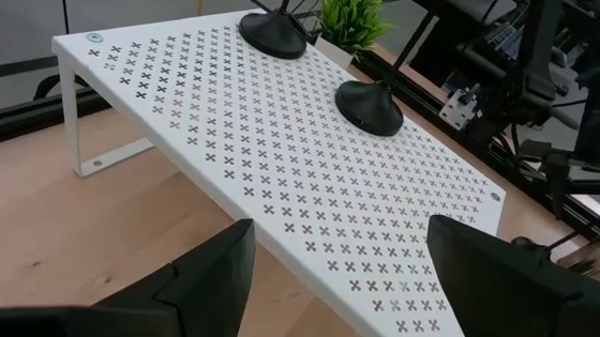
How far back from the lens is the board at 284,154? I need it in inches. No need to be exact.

Roughly 9 in.

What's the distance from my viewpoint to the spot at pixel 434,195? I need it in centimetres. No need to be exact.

Roughly 28 cm.

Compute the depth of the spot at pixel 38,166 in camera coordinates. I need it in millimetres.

Roughly 313 mm.

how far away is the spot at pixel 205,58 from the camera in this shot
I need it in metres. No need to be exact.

Roughly 0.28 m.

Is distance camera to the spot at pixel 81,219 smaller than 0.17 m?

No.

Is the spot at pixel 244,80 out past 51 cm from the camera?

No.

